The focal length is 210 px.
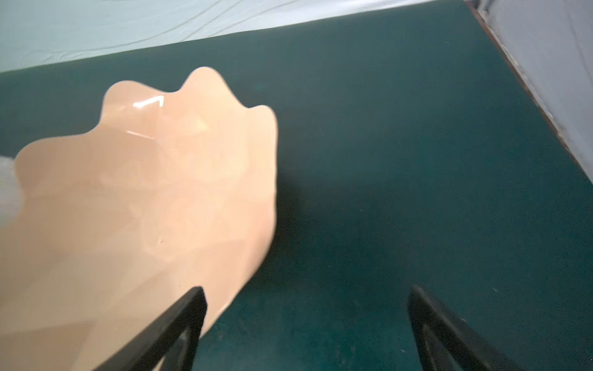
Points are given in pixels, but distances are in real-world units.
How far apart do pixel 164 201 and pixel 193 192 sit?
1.30 inches

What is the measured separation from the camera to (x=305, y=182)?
8.64 inches

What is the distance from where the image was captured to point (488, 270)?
0.17 meters

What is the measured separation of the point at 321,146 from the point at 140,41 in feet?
1.41

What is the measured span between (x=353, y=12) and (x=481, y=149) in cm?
29.6

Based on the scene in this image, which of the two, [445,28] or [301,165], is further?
[445,28]

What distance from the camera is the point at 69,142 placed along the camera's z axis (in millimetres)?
212

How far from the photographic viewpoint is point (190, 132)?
24.6cm

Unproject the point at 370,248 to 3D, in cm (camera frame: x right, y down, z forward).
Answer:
(6.4, 5.3, 18.4)

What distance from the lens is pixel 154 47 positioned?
1.276 ft

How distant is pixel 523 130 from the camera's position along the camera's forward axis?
216 mm

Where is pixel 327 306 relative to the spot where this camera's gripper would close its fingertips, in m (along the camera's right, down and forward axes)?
(0.019, 0.042, 0.074)

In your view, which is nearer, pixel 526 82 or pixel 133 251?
pixel 133 251

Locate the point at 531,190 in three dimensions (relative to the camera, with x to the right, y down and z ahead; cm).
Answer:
(21.3, 0.6, 18.9)

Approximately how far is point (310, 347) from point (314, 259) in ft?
0.20

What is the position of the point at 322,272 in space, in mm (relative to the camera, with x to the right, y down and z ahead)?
(22, 71, 180)

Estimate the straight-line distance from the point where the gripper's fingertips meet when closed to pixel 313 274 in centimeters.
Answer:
8.9

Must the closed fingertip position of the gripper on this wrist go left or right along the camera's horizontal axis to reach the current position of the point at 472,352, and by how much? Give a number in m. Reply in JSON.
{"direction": "right", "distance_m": 0.048}

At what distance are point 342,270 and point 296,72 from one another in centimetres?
25.5

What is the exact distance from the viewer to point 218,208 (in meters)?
0.21

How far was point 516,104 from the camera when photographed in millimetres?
231

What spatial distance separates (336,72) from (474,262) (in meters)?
0.26

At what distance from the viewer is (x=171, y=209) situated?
0.723 feet

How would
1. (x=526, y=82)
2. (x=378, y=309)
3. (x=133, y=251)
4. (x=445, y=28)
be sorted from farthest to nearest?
(x=445, y=28), (x=526, y=82), (x=133, y=251), (x=378, y=309)

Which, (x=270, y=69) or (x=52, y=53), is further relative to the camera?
(x=52, y=53)

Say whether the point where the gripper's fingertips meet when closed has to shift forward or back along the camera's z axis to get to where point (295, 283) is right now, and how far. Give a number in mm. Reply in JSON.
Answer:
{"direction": "forward", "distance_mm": 85}

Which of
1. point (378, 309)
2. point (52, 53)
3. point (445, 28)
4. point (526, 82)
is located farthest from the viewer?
point (52, 53)
